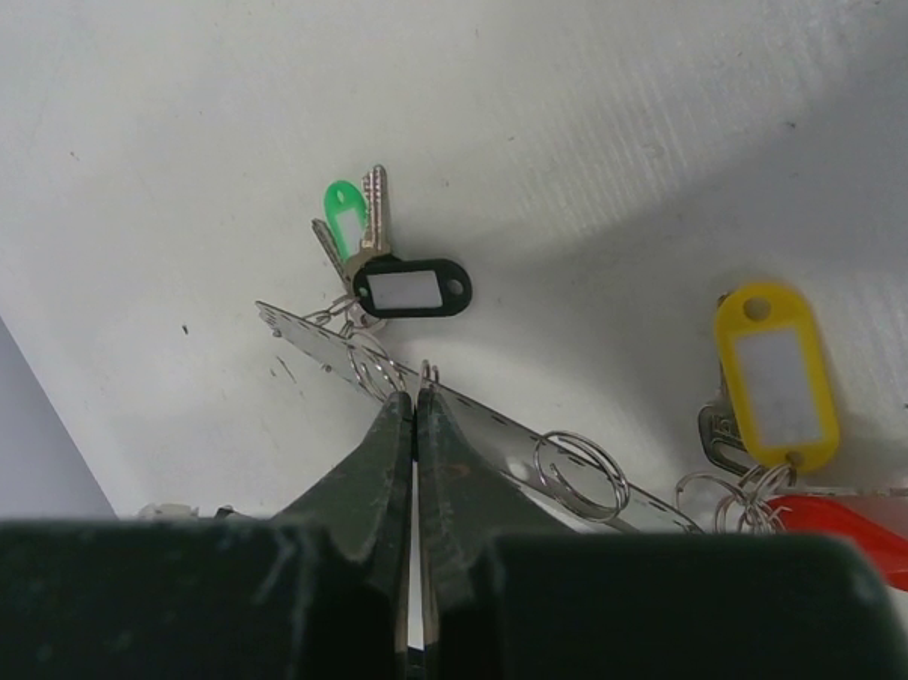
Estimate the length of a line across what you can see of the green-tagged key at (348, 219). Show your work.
Actual size ≈ 2.7 cm
Opposite edges: (334, 182), (359, 248)
Size in the image = √((359 − 334)² + (248 − 182)²) = 71 px
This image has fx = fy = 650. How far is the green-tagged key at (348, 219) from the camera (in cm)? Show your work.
Distance = focal length × actual size / size in the image = 650 × 2.7 / 71 = 24.7 cm
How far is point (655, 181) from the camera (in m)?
0.17
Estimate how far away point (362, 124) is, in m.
0.23
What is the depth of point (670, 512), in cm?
20.3
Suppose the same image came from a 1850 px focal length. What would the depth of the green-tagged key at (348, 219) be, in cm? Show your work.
Distance = focal length × actual size / size in the image = 1850 × 2.7 / 71 = 70.4 cm
